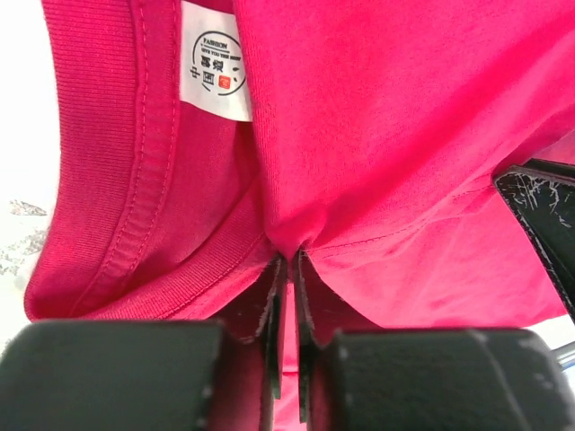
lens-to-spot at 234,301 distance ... 93 mm
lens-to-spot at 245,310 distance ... 87 mm
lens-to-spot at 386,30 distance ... 109 mm
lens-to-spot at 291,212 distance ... 132 mm
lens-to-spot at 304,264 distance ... 129 mm
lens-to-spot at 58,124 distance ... 92 mm
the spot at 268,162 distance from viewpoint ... 113 mm
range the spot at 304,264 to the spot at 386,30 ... 82 mm
